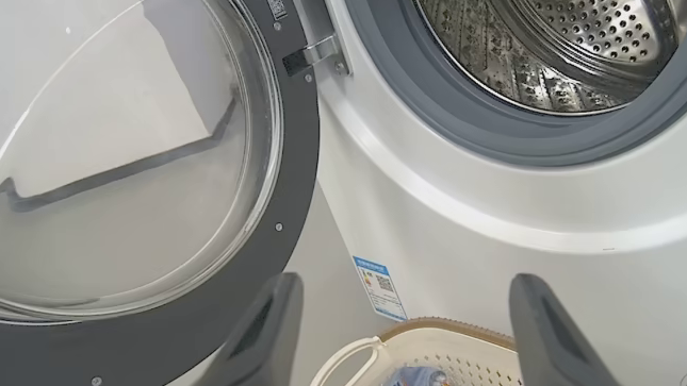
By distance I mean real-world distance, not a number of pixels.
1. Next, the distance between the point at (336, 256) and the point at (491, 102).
50.2 centimetres
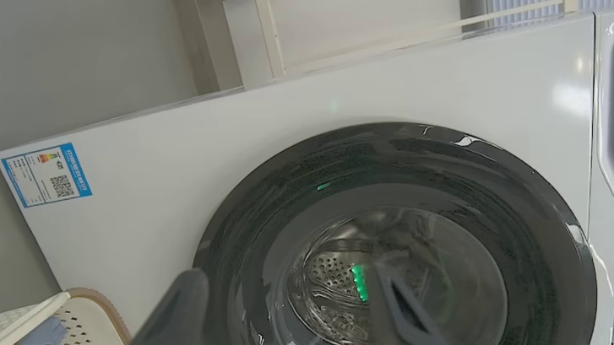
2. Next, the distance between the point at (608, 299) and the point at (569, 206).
15.3 centimetres
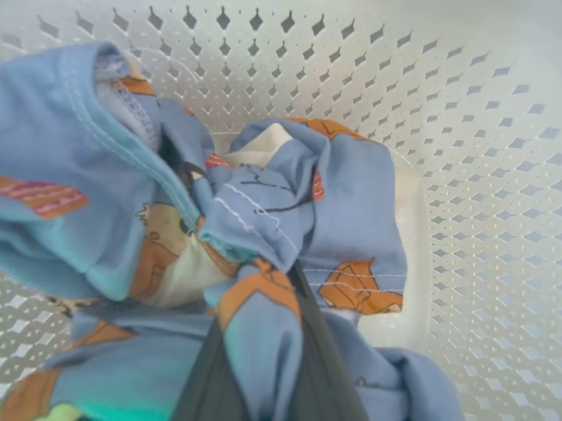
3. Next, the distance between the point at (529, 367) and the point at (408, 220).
9.8 centimetres
